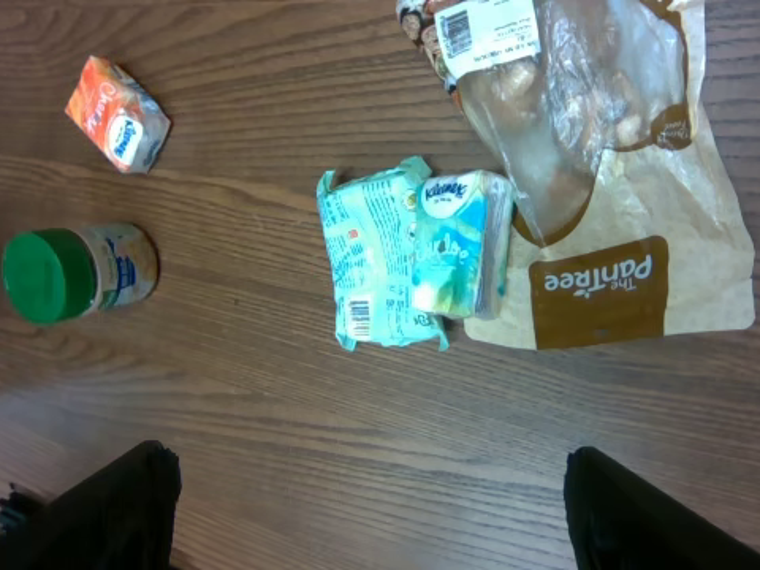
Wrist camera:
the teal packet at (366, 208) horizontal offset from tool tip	1.0 centimetres to the left
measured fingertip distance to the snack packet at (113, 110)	37.5 centimetres
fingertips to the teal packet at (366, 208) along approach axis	22.3 centimetres
